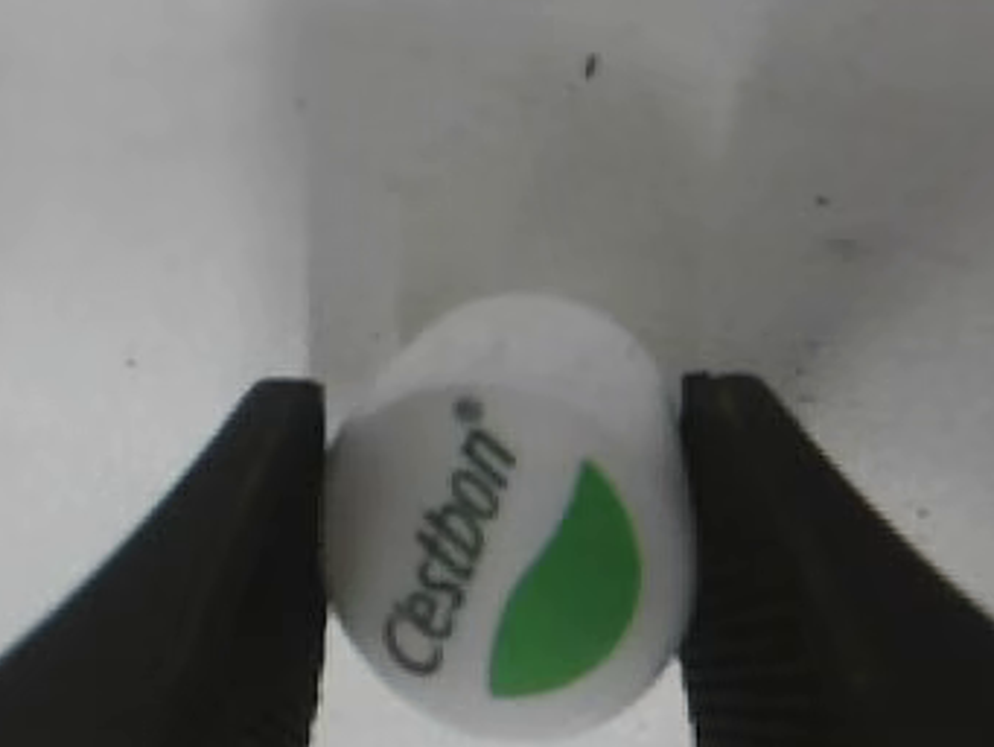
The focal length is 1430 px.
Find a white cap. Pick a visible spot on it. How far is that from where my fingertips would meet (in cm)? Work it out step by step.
Where the fingertips would meet: pixel (508, 486), depth ≈ 12.1 cm
White cap: pixel (508, 555), depth ≈ 11.0 cm
Forward = object depth - fingertip depth = 11.0 - 12.1 = -1.1 cm
Right of the fingertips ≈ 0.0 cm
Down from the fingertips ≈ 0.3 cm
Total distance = √(forward² + right² + down²) = √((-1.1)² + 0.0² + 0.3²) = 1.1 cm
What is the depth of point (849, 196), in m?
0.120
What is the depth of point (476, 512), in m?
0.110
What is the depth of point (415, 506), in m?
0.111
